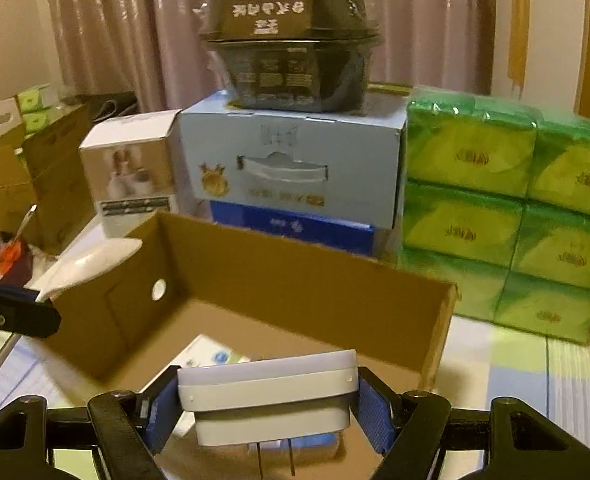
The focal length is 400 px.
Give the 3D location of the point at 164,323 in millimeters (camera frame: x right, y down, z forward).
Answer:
(-159, 101, 480)

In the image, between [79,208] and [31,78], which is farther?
[31,78]

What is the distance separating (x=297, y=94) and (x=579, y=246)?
0.343 meters

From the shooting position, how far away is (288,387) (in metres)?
0.115

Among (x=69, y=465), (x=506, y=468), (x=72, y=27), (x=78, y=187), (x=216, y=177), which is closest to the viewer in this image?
(x=506, y=468)

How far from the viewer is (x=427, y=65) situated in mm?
1244

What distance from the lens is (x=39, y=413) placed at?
71mm

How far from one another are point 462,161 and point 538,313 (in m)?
0.204

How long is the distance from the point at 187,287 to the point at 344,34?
348mm

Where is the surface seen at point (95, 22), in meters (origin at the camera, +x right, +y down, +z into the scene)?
(-0.833, -0.958, 1.443)

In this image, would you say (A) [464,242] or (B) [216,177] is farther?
(B) [216,177]

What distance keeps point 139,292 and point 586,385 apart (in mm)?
533

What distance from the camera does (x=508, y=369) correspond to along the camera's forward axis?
1.306ft

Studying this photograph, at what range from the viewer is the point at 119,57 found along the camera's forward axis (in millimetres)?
1479

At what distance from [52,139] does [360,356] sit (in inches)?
44.94

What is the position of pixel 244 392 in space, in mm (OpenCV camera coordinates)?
(-14, 44, 113)

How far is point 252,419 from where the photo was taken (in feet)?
0.385

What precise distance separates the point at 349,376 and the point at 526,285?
377mm

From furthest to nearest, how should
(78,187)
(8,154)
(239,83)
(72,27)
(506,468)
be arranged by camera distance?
(72,27), (78,187), (8,154), (239,83), (506,468)

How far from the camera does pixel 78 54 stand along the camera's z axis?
1.556m

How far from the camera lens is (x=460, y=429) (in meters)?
0.083

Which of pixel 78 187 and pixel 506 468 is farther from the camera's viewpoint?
pixel 78 187

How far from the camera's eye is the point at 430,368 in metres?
0.259
